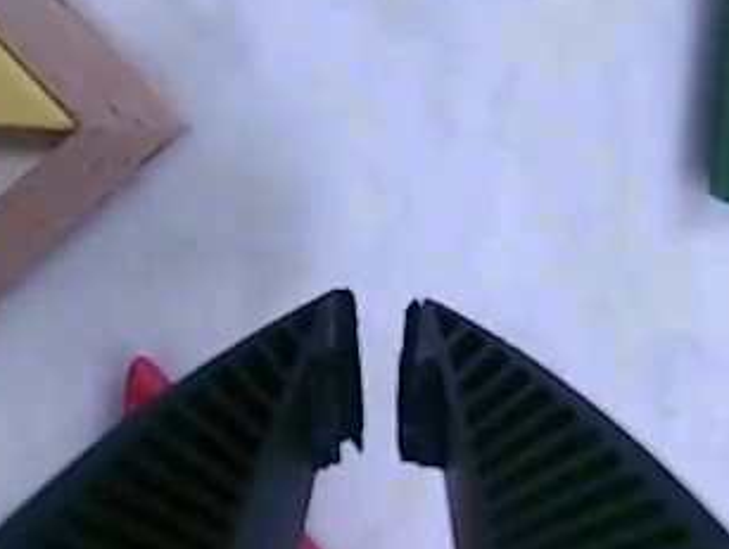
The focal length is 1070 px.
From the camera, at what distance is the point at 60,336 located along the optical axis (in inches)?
6.02

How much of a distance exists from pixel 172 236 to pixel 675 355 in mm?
73

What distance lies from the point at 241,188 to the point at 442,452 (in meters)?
0.051

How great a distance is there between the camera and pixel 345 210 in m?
0.148

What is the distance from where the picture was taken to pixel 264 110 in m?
0.145

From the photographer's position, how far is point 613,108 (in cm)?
14.5

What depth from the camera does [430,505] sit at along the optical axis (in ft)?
0.521

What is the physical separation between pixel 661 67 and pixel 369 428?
2.57 inches

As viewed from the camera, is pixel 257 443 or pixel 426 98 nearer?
pixel 257 443

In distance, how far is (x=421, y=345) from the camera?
120 mm

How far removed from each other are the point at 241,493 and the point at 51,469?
0.223ft

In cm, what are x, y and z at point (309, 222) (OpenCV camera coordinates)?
(-0.8, -0.7, 14.9)

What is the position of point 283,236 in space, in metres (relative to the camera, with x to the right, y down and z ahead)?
(-0.011, -0.005, 0.149)

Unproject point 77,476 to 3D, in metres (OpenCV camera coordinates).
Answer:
(-0.026, 0.018, 0.100)

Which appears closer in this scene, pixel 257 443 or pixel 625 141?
pixel 257 443

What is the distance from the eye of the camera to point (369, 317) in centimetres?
15.2

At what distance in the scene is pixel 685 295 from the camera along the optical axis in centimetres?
15.1

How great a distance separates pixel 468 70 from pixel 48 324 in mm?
68

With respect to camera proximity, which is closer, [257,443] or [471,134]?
[257,443]

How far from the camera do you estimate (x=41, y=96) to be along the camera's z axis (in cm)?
13.5
